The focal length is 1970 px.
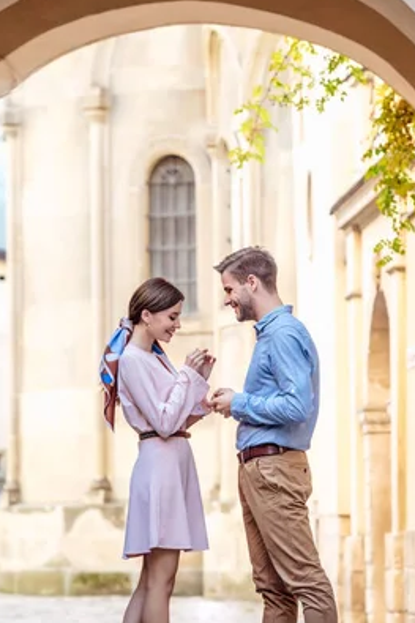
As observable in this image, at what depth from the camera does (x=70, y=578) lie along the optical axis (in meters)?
30.2

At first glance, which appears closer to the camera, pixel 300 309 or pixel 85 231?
pixel 300 309

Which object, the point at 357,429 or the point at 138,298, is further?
the point at 357,429

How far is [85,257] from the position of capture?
31731 mm

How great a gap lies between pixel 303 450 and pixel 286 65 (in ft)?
17.4

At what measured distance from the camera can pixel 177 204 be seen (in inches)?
1248

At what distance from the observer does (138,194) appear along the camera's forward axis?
104 ft

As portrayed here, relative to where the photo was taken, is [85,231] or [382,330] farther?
[85,231]

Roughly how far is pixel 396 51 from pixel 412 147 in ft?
4.29

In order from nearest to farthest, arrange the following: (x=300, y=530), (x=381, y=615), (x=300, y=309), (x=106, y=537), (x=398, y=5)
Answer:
1. (x=300, y=530)
2. (x=398, y=5)
3. (x=381, y=615)
4. (x=300, y=309)
5. (x=106, y=537)

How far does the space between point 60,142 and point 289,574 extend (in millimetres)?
25086

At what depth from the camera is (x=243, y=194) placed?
28521 millimetres

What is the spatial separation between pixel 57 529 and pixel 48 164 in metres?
6.03

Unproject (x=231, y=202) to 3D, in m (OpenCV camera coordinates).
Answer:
(0.36, -1.68, 30.41)

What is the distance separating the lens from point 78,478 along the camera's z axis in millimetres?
30819

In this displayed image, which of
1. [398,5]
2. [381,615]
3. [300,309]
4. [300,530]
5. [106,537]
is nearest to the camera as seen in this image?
[300,530]

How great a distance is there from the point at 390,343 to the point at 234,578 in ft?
37.6

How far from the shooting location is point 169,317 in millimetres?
7753

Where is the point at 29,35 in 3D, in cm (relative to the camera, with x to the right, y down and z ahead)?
(-103, -160, 1143)

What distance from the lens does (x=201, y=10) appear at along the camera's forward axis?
11.6 metres

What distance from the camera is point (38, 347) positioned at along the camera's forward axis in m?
31.9

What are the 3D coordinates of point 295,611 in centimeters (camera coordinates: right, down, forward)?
(35, 119, 779)
